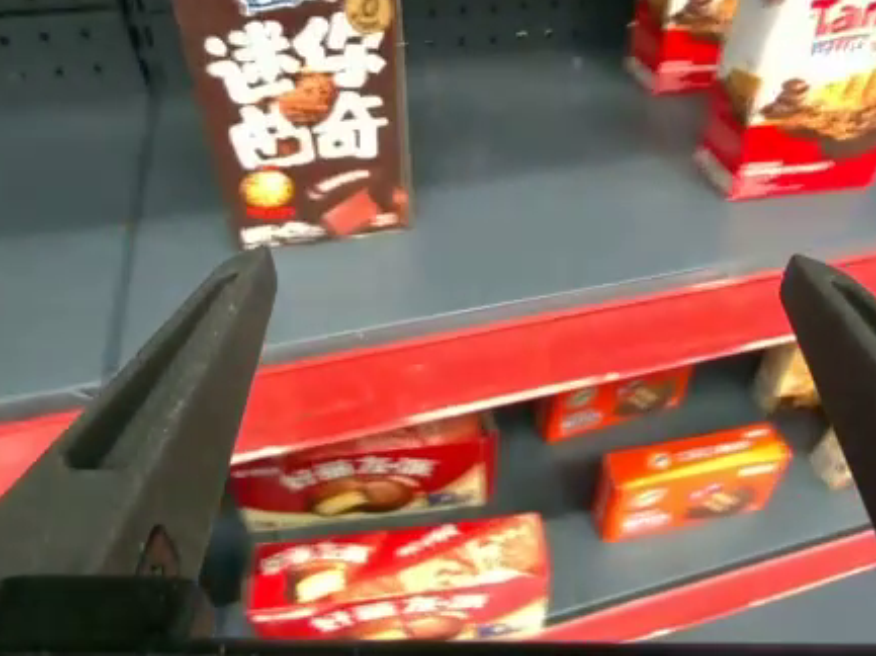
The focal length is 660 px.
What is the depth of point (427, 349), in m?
0.300
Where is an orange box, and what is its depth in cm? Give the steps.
Location: (680, 482)
Edge pixels: (598, 499), (787, 462)
Apparent size = √((787 − 598)² + (499 − 462)²) = 193 px
True size ≈ 18.6 cm
Depth = focal length × true size ÷ apparent size = 660 × 18.6 ÷ 193 = 63.6 cm
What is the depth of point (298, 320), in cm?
30.5
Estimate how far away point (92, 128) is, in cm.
43.2
